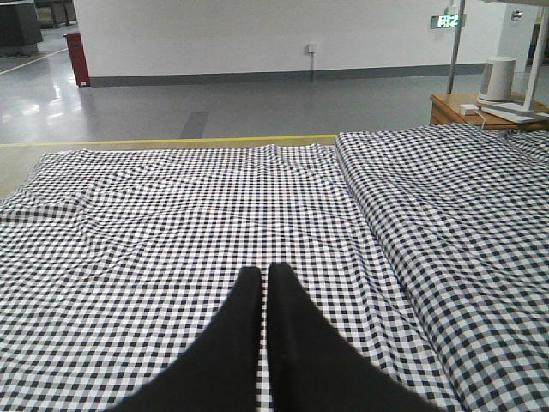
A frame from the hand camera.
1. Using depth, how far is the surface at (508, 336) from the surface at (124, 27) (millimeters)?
4632 millimeters
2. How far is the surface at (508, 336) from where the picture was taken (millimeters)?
583 millimeters
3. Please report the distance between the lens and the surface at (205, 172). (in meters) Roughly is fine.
1.31 meters
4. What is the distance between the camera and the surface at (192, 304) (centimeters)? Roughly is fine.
78 centimeters
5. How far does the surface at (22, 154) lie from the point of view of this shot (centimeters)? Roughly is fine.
295 centimeters
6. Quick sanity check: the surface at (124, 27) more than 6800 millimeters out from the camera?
no
